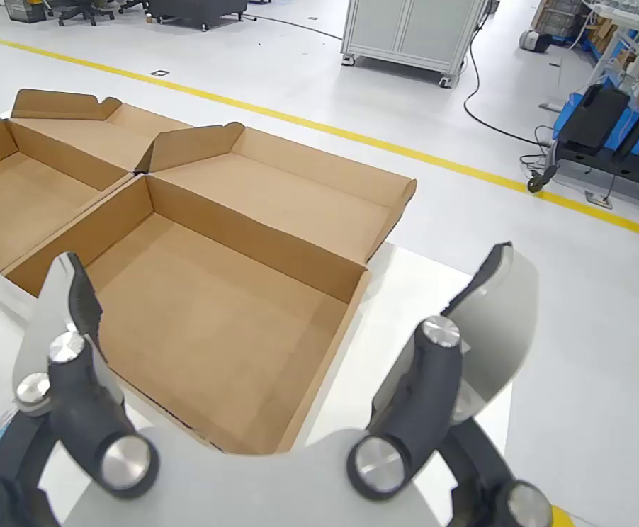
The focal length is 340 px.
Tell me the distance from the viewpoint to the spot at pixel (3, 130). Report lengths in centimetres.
46.9 centimetres

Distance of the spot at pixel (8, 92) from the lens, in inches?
67.6 inches

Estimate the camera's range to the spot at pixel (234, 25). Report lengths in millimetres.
2913 millimetres

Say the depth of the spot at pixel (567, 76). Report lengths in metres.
2.744 metres

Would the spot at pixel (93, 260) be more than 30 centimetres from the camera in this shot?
Yes

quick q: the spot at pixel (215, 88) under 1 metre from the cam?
No

